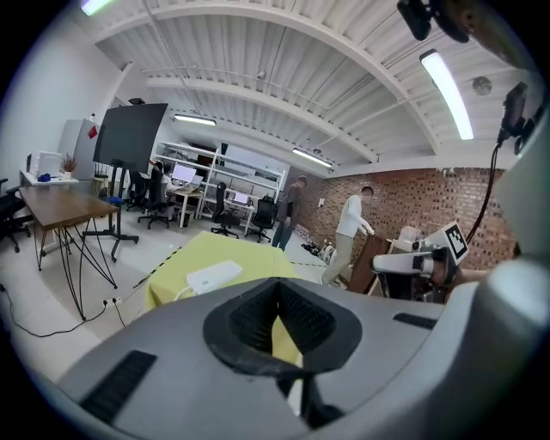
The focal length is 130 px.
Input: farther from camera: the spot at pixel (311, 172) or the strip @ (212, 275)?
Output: The spot at pixel (311, 172)
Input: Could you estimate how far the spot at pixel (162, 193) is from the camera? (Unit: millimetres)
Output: 1888mm
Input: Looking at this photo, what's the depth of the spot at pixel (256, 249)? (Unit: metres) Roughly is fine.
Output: 0.84m
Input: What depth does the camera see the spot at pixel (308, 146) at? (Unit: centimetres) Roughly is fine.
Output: 354cm
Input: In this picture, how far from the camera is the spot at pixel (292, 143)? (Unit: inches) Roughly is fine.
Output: 143in
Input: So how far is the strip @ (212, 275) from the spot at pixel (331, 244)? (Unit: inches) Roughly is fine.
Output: 142in
